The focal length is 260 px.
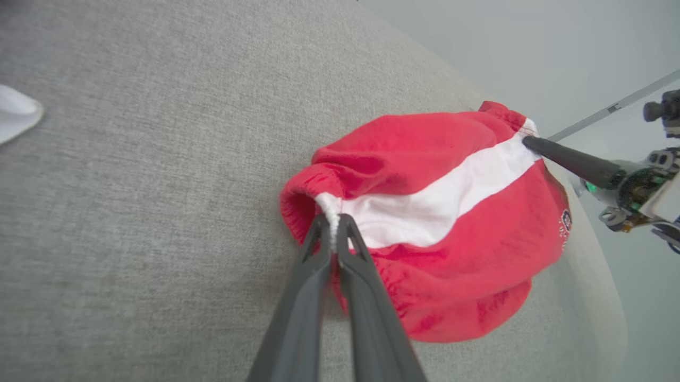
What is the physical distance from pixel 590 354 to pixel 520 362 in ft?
0.60

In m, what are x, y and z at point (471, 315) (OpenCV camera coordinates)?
(0.081, 0.071, 0.159)

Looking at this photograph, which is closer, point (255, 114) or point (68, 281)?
point (68, 281)

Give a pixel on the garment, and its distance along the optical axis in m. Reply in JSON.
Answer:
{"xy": [451, 212], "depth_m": 0.143}

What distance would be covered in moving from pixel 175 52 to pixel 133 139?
5.7cm

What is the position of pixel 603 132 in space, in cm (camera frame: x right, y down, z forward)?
(110.6, -29.4, 103.6)

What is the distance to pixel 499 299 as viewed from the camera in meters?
0.18

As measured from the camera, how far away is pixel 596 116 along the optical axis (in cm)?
101.2

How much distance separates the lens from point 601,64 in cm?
80.6

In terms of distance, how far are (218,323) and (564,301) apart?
38.4 centimetres

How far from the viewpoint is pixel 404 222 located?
134mm

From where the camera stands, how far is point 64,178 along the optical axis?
88 millimetres

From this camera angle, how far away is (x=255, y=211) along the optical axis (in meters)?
0.12

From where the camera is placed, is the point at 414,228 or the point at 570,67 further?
the point at 570,67

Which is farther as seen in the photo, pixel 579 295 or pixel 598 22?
pixel 598 22

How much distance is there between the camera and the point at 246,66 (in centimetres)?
15.3

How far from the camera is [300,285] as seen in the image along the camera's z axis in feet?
0.23

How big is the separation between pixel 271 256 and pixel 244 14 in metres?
0.17
